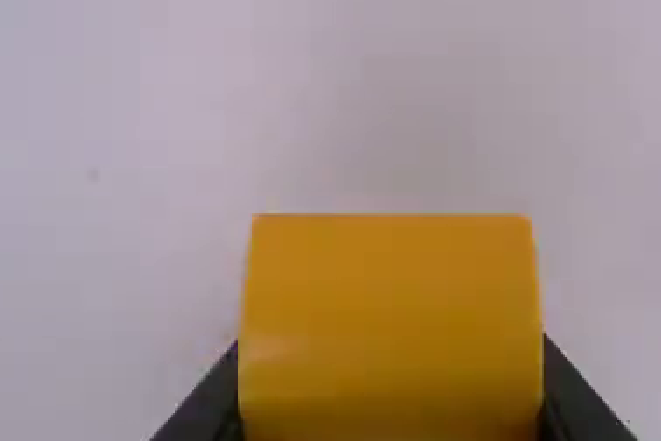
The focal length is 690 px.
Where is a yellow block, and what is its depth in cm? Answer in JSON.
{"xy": [389, 361], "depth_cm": 7.3}
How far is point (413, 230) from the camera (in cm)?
8.2
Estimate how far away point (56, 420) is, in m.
0.199
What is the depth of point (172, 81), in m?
0.195
